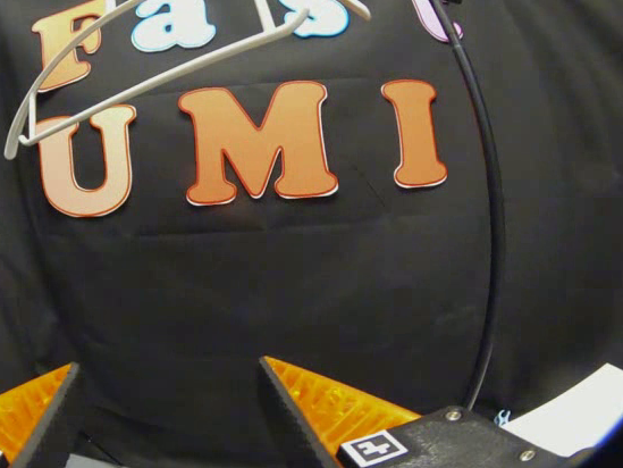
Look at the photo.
lens-to-pixel (92, 233) distance (millimetres) ... 872
pixel (18, 224) ↔ pixel (119, 316) distance (millimetres) ... 472
pixel (119, 316) z distance from camera (millimetres) ... 926
dist pixel (455, 217) to pixel (385, 148) (millimetres) ... 312
